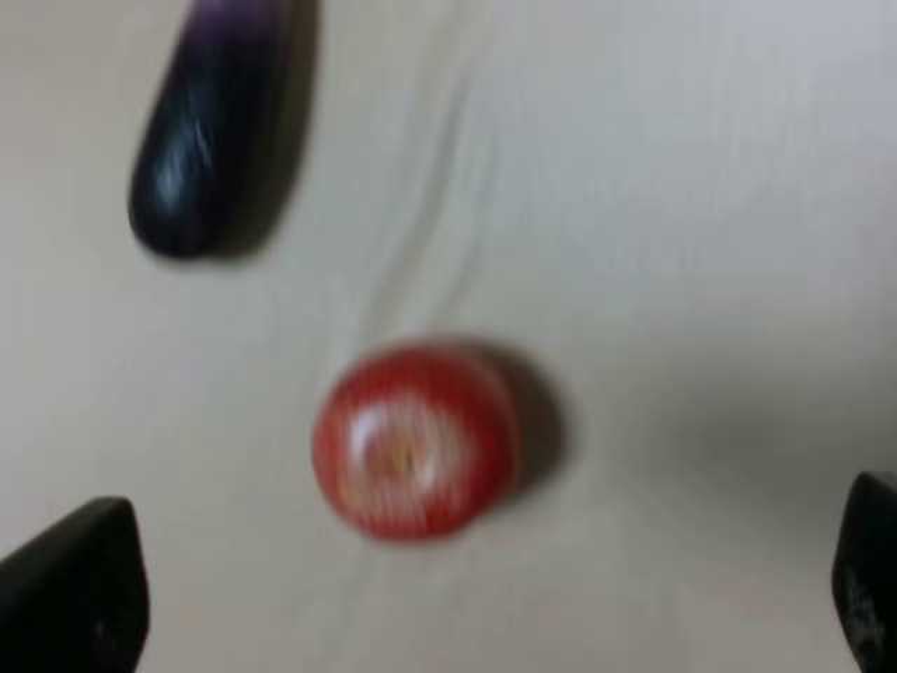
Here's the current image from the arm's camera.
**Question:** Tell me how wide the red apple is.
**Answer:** About 2.8 inches.

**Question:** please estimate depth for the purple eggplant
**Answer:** About 12.3 inches.

